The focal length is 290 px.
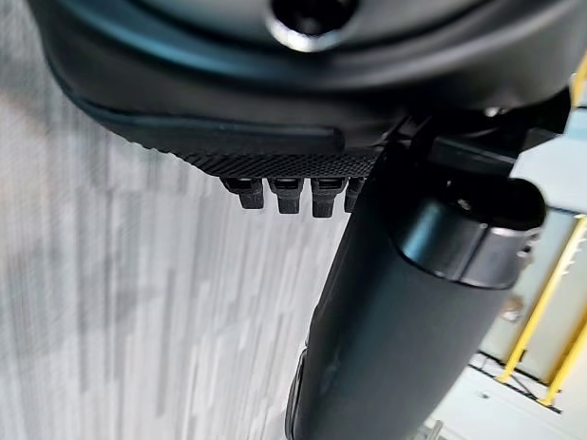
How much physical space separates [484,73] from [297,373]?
0.253 ft

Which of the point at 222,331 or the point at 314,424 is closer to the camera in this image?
the point at 314,424

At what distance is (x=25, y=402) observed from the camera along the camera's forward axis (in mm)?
618

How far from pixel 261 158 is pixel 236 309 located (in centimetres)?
100.1

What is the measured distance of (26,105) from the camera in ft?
1.646

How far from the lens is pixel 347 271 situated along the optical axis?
5.9 centimetres

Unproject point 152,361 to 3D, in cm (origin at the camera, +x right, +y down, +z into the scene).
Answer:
(-40.3, 40.6, 82.4)

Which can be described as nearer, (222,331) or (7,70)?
(7,70)

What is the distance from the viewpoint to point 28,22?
1.554 ft

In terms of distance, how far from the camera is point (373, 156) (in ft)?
0.245

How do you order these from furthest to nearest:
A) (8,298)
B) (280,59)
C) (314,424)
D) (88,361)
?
(88,361) → (8,298) → (314,424) → (280,59)

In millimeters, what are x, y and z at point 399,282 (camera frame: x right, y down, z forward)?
(19, 11, 51)

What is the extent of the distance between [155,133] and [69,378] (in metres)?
0.876

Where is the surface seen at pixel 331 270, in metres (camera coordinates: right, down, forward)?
(0.009, 0.012, 0.067)

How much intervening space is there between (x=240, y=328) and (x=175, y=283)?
0.358m

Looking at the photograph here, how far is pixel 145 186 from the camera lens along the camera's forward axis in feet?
2.222

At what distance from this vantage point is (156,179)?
68.8 cm

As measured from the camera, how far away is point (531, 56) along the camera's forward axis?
43mm

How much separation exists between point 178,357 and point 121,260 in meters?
0.390

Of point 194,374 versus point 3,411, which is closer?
point 3,411

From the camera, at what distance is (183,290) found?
32.74 inches

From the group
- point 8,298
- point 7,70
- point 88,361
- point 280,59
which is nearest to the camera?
point 280,59

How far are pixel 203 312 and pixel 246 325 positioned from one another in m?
0.221
